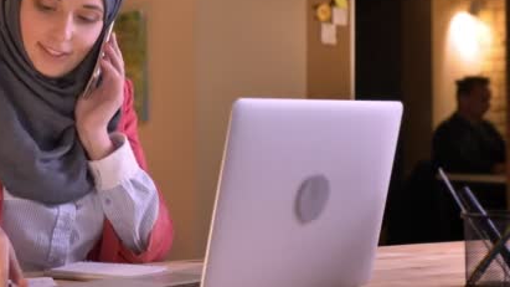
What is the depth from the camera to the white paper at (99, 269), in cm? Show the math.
Edge pixels: (46, 271), (167, 270)
Real size parallel to the image plane ≈ 20.6 cm
Size in the image = sqrt((167 - 46)^2 + (271 - 270)^2) = 121 px
Focal length ≈ 1190 px
Distance = focal length * real size / size in the image = 1190 * 20.6 / 121 = 202.6 cm
